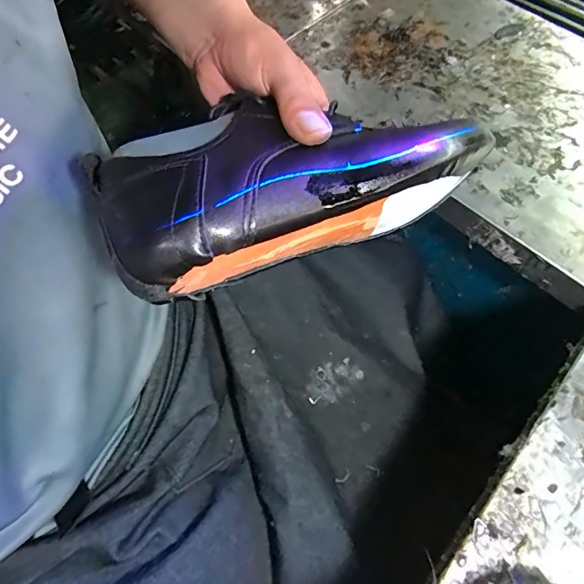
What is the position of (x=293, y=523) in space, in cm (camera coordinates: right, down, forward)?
(0.3, 18.9, 41.8)

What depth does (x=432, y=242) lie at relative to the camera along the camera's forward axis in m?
0.558

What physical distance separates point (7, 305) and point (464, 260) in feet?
1.526

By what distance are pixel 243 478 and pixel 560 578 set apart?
0.263 m

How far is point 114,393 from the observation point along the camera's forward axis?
0.361 meters

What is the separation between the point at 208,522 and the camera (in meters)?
0.431

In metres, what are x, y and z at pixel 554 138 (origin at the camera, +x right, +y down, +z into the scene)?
(0.268, -0.158, 0.426)

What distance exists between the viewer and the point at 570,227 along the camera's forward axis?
0.390m

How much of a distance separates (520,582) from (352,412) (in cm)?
23.3

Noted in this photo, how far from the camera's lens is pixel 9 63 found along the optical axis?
0.229m

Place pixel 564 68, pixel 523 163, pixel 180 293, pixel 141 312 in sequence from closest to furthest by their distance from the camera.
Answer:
1. pixel 180 293
2. pixel 141 312
3. pixel 523 163
4. pixel 564 68

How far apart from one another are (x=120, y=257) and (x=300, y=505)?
29.6cm

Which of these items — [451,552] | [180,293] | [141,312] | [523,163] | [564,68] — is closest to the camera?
[180,293]

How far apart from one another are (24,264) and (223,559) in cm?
30.3

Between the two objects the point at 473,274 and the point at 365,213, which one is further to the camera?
the point at 473,274

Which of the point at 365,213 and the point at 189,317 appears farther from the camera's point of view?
the point at 189,317

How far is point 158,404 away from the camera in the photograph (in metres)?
0.417

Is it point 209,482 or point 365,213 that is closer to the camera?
point 365,213

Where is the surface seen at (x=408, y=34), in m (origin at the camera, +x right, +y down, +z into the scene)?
(0.144, -0.315, 0.495)

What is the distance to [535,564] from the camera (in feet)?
1.005

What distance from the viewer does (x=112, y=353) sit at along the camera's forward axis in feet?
1.155

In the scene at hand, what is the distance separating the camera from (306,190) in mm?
217

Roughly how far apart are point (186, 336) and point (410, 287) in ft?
1.025
